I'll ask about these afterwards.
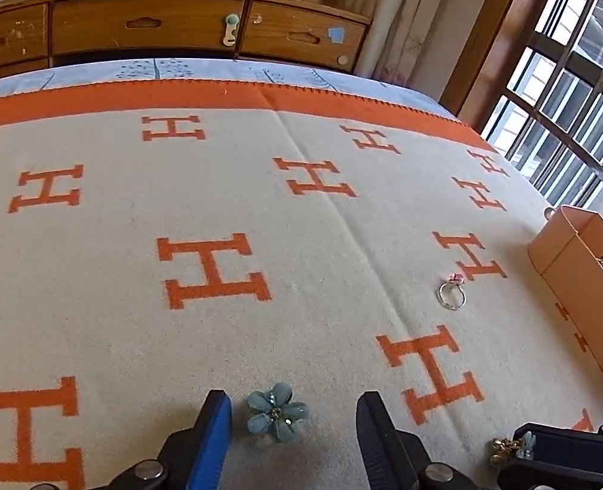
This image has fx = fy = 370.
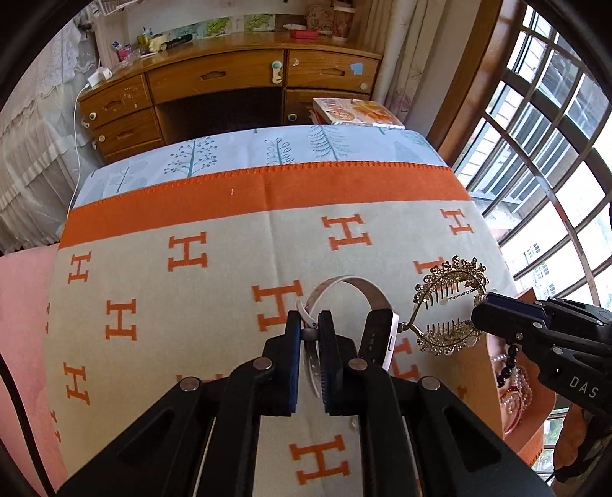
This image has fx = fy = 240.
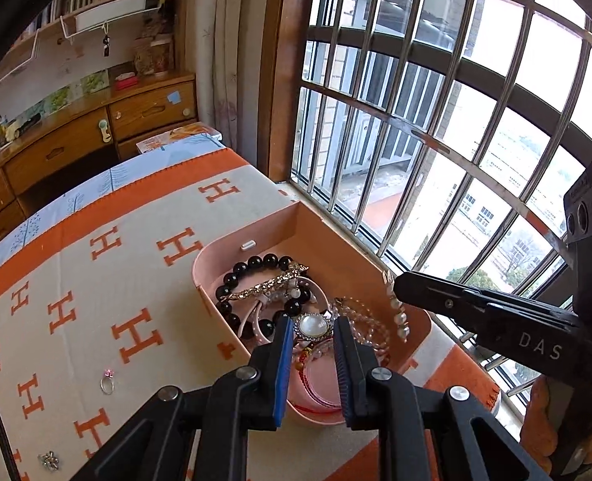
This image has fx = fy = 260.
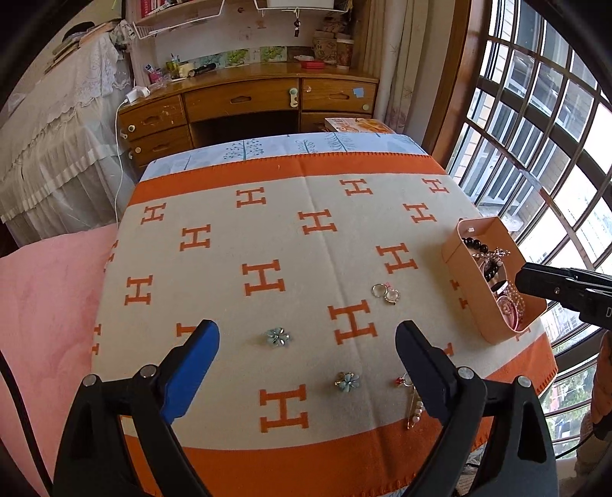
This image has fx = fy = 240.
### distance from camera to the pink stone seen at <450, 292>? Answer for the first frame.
roughly 20.0cm

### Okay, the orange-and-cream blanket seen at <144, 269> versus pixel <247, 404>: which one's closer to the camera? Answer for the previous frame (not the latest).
pixel <247, 404>

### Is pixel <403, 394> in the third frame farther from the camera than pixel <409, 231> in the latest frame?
nope

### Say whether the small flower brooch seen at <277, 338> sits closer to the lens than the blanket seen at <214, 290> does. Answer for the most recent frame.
yep

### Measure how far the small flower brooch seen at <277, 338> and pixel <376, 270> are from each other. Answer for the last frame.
roughly 14.4cm

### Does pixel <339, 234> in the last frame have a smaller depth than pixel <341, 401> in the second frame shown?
nope

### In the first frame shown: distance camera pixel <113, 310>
roughly 13.7cm

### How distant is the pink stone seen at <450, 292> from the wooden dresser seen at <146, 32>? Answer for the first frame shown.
roughly 92.9cm

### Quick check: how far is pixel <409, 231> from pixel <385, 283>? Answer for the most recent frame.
roughly 10.4cm

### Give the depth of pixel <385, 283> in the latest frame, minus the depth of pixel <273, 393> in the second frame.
20.2cm

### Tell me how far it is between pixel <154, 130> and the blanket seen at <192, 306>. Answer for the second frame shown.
roughly 89.4cm

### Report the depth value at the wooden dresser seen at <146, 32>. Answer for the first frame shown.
roughly 76.0cm

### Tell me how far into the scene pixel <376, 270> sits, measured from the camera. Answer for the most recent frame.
roughly 28.2cm

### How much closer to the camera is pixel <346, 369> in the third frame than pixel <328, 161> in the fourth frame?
33.9cm

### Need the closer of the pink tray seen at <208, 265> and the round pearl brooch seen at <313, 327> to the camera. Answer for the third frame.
the round pearl brooch

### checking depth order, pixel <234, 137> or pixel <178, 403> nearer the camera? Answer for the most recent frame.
pixel <178, 403>

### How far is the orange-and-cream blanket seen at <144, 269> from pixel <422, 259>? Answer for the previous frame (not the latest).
roughly 60.6cm

